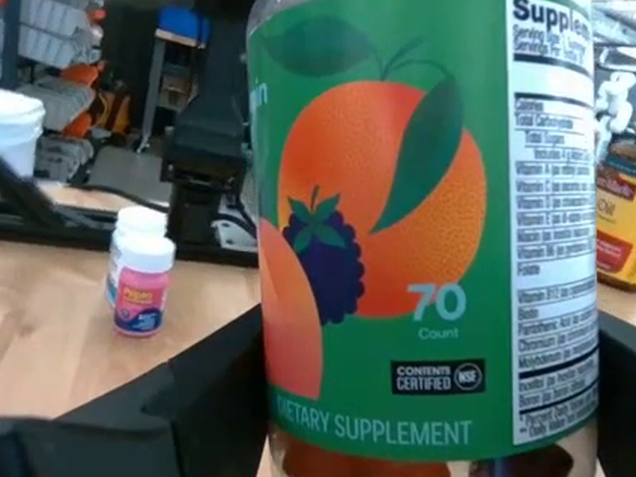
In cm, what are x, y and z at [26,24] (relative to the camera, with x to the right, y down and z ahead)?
(-122.9, -90.8, 218.8)

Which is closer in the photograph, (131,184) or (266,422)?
(266,422)

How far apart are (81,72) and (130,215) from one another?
9.426 ft

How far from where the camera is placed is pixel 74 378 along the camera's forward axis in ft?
1.16

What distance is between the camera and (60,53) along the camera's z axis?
230.7 centimetres

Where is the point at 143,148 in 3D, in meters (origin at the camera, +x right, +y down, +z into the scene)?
(-1.349, -0.708, 3.962)

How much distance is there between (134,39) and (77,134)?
3.994ft

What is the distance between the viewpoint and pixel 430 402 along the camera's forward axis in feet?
0.22

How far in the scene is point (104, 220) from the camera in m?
0.56

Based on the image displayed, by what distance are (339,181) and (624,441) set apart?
0.06m

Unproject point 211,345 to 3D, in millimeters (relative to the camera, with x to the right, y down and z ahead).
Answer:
(-17, 18, 82)

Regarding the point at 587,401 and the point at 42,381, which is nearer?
the point at 587,401

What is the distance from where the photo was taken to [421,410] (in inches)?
2.66

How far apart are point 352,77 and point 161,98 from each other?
163.63 inches

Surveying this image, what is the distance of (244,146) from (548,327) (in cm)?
48.7

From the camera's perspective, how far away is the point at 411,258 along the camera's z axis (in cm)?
6.7

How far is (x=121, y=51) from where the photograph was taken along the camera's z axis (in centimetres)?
371.7

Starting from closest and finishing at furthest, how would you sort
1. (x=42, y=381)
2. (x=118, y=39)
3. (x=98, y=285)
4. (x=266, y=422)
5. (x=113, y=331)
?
(x=266, y=422)
(x=42, y=381)
(x=113, y=331)
(x=98, y=285)
(x=118, y=39)

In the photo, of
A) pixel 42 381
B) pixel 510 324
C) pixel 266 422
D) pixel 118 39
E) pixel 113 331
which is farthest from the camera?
pixel 118 39

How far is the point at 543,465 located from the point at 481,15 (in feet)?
0.22

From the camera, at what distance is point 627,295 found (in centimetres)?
35.5

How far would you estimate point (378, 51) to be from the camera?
0.07m

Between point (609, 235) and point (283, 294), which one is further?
point (609, 235)
